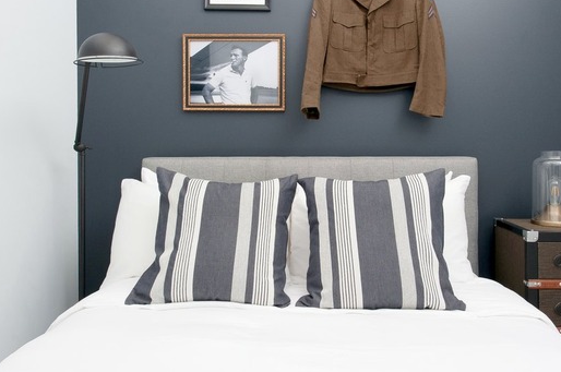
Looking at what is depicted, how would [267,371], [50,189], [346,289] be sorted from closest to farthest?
[267,371] → [346,289] → [50,189]

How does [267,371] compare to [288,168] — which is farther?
[288,168]

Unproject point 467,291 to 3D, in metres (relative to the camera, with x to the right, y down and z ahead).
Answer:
(0.67, 0.38, 2.03)

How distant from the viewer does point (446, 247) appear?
2.23m

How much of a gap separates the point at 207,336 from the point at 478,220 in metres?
1.70

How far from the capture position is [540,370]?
1.22 metres

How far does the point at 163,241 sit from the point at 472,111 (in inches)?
62.9

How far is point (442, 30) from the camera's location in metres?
2.69

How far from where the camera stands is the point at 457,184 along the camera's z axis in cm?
231

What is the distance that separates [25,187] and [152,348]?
1268 millimetres

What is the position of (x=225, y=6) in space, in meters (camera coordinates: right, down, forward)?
(-0.26, -0.85, 2.72)

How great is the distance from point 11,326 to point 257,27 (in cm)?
167

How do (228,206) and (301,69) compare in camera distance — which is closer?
(228,206)

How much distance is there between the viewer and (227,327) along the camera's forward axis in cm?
160

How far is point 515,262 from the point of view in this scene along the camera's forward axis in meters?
2.38

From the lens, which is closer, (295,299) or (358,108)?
(295,299)

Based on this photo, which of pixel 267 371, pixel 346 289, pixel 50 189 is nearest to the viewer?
pixel 267 371

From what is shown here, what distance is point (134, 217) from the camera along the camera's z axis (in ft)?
7.47

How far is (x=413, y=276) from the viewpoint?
1.85m

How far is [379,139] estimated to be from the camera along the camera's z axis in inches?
108

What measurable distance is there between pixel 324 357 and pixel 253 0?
6.24ft

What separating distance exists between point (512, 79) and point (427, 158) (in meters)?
0.60

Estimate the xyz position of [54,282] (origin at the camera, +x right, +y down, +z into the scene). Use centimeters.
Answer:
(-102, 43, 262)
